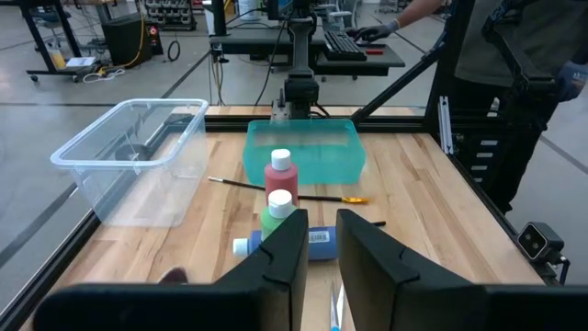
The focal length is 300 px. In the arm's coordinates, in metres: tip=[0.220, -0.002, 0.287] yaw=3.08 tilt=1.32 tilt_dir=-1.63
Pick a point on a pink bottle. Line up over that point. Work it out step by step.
Pink bottle: at (280, 169)
Going straight down, the gripper lands: below the picture
Gap right in the picture ≈ -0.035 m
Gap up in the picture ≈ 0.270 m
Picture right, in the arm's axes = (cos(yaw), sin(yaw)) = (cos(3.08), sin(3.08)) = (-0.998, 0.062)
Picture up, in the arm's axes = (-sin(yaw), cos(yaw)) = (-0.062, -0.998)
Move = gap right × picture right + gap up × picture up = -0.035 × (-0.998, 0.062) + 0.270 × (-0.062, -0.998) = (0.018, -0.272) m
Goal = tip + move = (0.220, -0.002) + (0.018, -0.272) = (0.238, -0.274) m
Length of the move = √(0.018² + (-0.272)²) = 0.273 m
Already lined up (within 0.02 m)? 0.273 ≥ 0.02, so no
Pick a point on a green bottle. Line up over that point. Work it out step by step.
Green bottle: at (280, 207)
Going straight down, the gripper lands: below the picture
Gap right in the picture ≈ -0.029 m
Gap up in the picture ≈ 0.172 m
Picture right, in the arm's axes = (cos(yaw), sin(yaw)) = (cos(3.08), sin(3.08)) = (-0.998, 0.062)
Picture up, in the arm's axes = (-sin(yaw), cos(yaw)) = (-0.062, -0.998)
Move = gap right × picture right + gap up × picture up = -0.029 × (-0.998, 0.062) + 0.172 × (-0.062, -0.998) = (0.018, -0.173) m
Goal = tip + move = (0.220, -0.002) + (0.018, -0.173) = (0.238, -0.175) m
Length of the move = √(0.018² + (-0.173)²) = 0.174 m
Already lined up (within 0.02 m)? 0.174 ≥ 0.02, so no
